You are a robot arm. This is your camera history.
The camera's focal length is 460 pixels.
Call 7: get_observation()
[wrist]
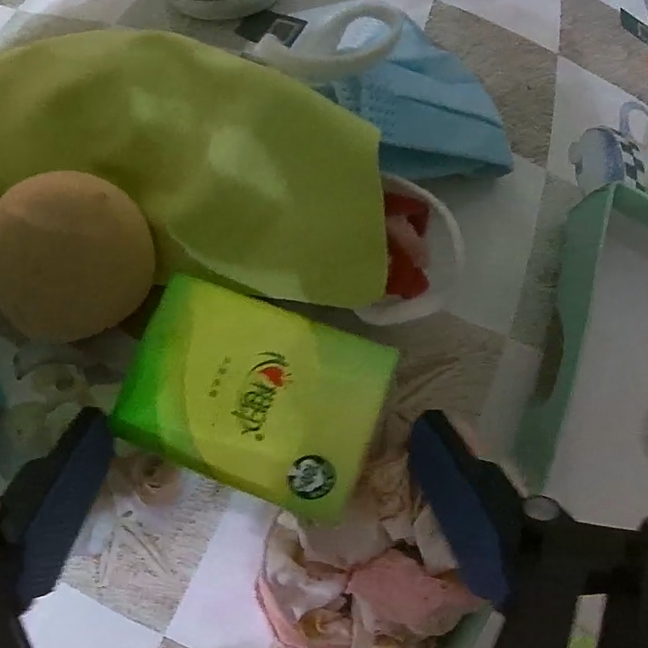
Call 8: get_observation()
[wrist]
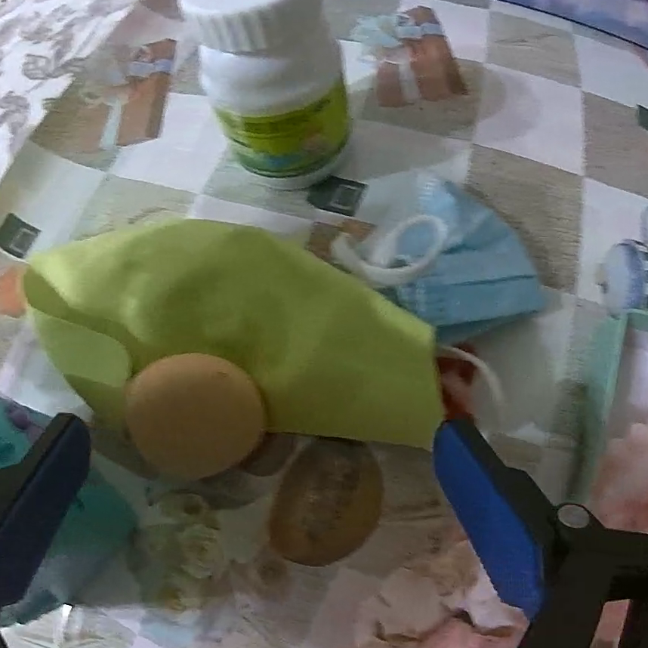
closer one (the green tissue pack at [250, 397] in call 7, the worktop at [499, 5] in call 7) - the green tissue pack
